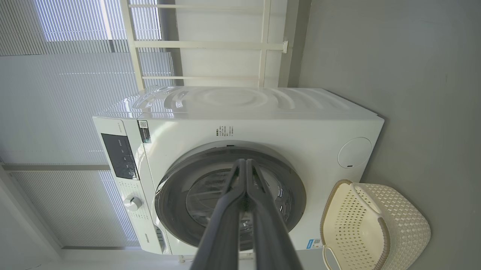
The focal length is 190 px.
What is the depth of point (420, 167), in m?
0.420
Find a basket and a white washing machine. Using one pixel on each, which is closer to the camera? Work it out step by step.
Basket: at (371, 233), depth ≈ 58.5 cm
White washing machine: at (177, 131), depth ≈ 48.1 cm
Comparison: 48.1 < 58.5
Answer: white washing machine
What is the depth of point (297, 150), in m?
0.525
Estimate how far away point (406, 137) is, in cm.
45.9
